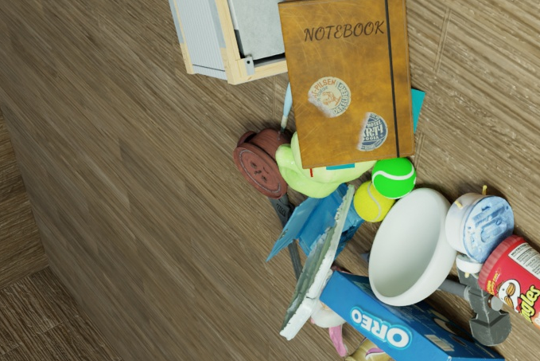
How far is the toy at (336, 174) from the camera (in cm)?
111.7
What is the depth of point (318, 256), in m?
1.101
